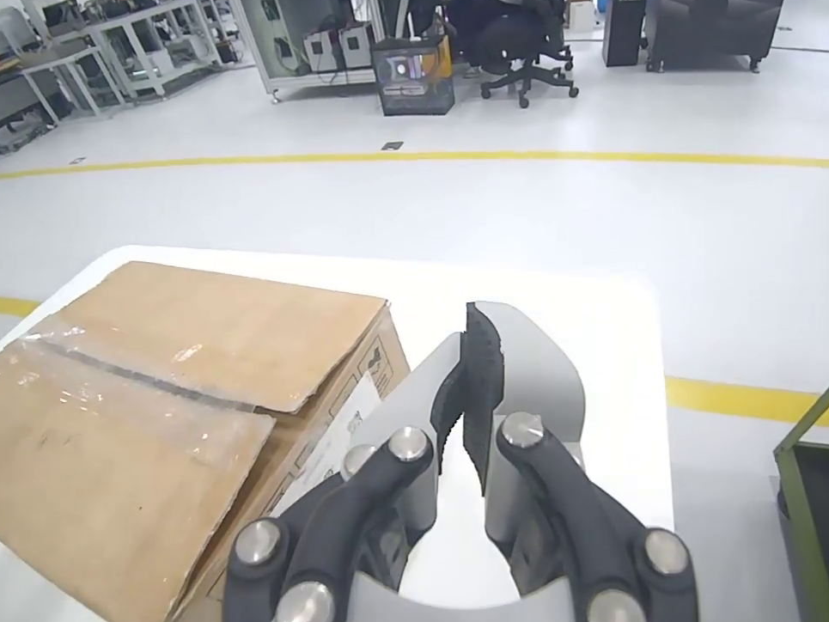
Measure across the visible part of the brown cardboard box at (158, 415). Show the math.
Real size ≈ 24.1 cm
Edge pixels: (48, 579), (250, 279)
Size in pixels = √((250 − 48)² + (579 − 279)²) = 362 px
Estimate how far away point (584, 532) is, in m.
0.068
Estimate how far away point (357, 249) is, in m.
1.780
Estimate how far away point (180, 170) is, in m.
2.590
